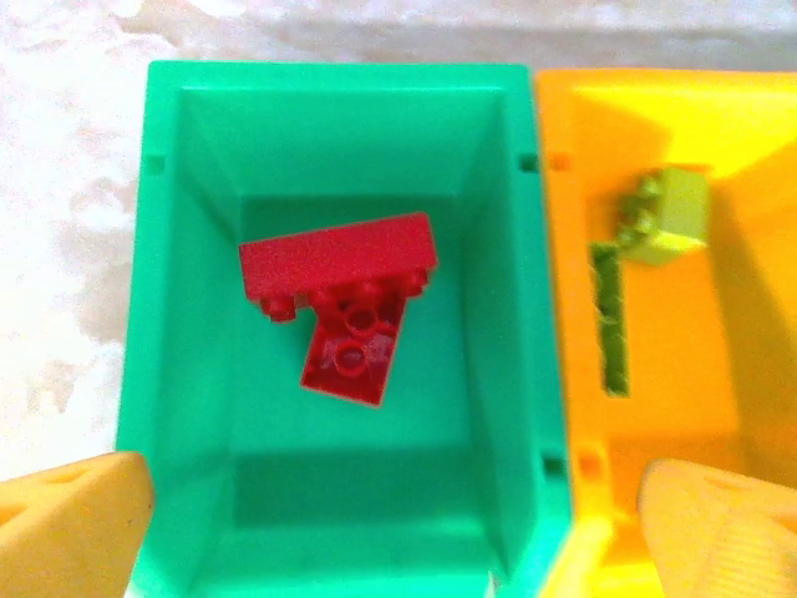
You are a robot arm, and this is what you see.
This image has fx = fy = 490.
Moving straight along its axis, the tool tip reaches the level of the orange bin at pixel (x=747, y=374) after 11 centimetres.
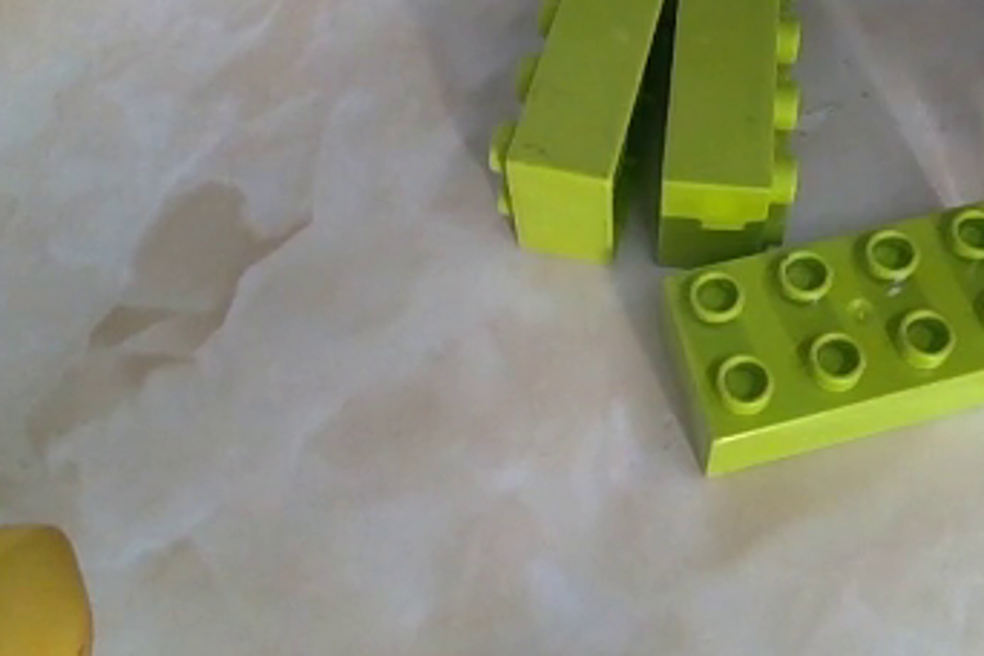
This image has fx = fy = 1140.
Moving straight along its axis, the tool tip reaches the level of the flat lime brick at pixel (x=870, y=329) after 9 centimetres.
